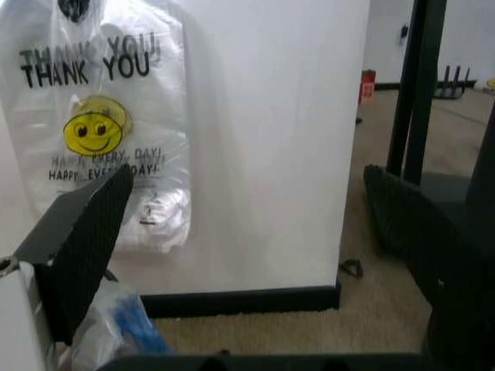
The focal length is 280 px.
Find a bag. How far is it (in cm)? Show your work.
Location: (85, 52)
Opposite edges: (3, 111), (185, 102)
Size in the image = sqrt((185 - 3)**2 + (111 - 102)**2) = 182 px
Actual size ~ 32.8 cm
Depth = focal length * actual size / size in the image = 280 * 32.8 / 182 = 50.5 cm
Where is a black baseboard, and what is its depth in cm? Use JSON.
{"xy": [295, 299], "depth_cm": 66.9}
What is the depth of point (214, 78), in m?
0.519
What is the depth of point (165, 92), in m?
0.468
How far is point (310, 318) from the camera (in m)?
0.663
